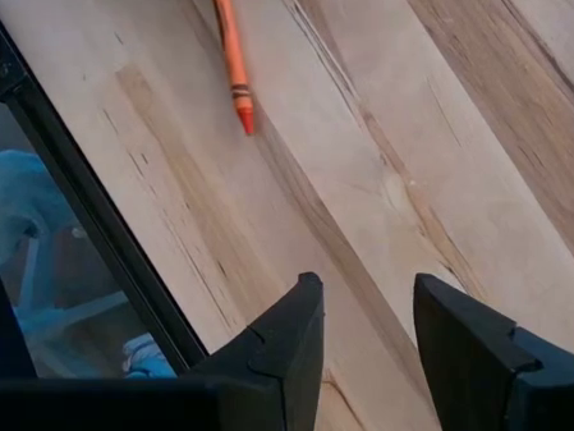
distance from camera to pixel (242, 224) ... 21.9 cm
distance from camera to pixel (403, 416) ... 20.4 cm
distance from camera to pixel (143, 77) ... 22.9 cm
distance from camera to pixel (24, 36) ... 24.3 cm
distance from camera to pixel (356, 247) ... 20.7 cm
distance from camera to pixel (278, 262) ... 21.6 cm
